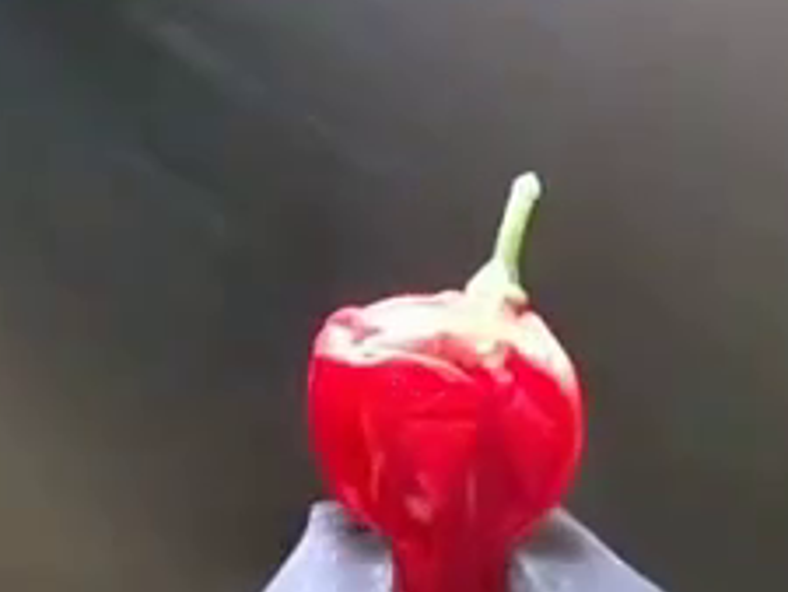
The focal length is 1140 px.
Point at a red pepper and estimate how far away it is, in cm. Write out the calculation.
Location: (443, 425)
Endpoints: (321, 473), (582, 417)
Size in the image = sqrt((582 - 321)**2 + (473 - 417)**2) = 267 px
True size ~ 2.4 cm
Depth = focal length * true size / size in the image = 1140 * 2.4 / 267 = 10.2 cm
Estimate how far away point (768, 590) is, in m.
0.151
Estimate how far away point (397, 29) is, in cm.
17.2
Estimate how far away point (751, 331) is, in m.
0.161
